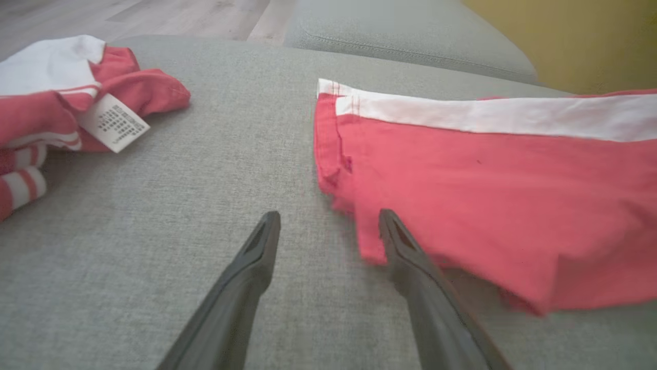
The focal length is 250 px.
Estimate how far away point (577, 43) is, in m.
0.48
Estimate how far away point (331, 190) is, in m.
0.14
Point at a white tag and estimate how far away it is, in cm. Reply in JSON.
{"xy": [110, 121], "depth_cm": 14.3}
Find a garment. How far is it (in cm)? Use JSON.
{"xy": [514, 179], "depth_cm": 15.5}
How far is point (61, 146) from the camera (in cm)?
12.8
